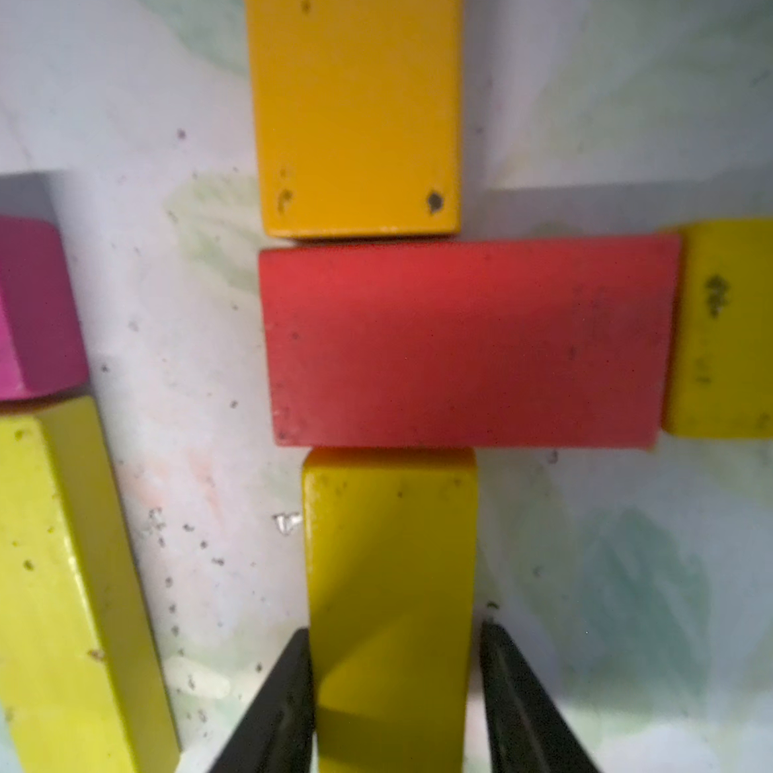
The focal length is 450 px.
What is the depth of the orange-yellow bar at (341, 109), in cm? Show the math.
True size ~ 2.8 cm
Edges: (254, 109), (461, 109)
Size in the image = 461 - 254 = 207 px
Depth = focal length * true size / size in the image = 450 * 2.8 / 207 = 6.1 cm
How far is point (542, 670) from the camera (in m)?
0.10
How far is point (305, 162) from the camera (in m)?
0.06
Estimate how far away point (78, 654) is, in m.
0.09
